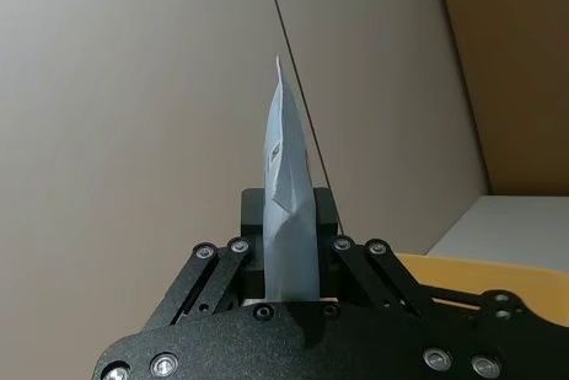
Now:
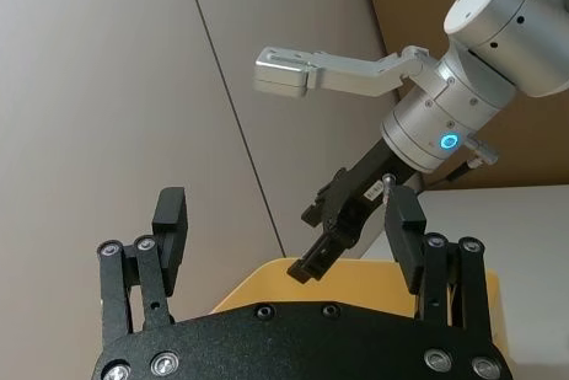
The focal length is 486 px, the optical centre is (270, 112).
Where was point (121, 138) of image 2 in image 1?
[200, 127]
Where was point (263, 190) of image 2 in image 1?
[332, 186]
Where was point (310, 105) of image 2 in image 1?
[380, 103]
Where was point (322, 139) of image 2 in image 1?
[391, 139]
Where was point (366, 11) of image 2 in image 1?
[440, 11]
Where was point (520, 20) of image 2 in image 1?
moved
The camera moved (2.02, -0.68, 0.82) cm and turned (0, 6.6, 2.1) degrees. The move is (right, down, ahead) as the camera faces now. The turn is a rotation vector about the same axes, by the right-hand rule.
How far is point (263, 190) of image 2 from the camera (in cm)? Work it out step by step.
Match in image 1: (332, 186)
Lens distortion: small
Corrected for the turn = (332, 186) rotated by (0, -6.6, -2.1) degrees = (278, 184)
Parallax in x = 278 − 263 = 15 px
Pixels from centre = 278 − 270 = 8 px
Depth = (focal length × move right − pixels from centre × move ahead) / parallax = (486 × 2.02 − 8 × 0.82) / 15 = (981.72 − 6.56) / 15 = 975.16 / 15 = 65.0 cm
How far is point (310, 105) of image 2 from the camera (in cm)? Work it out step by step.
Match in image 1: (380, 103)
Lens distortion: small
Corrected for the turn = (380, 103) rotated by (0, -6.6, -2.1) degrees = (322, 100)
Parallax in x = 322 − 310 = 12 px
Pixels from centre = 322 − 270 = 52 px
Depth = (focal length × move right − pixels from centre × move ahead) / parallax = (486 × 2.02 − 52 × 0.82) / 12 = (981.72 − 42.64) / 12 = 939.08 / 12 = 78.3 cm
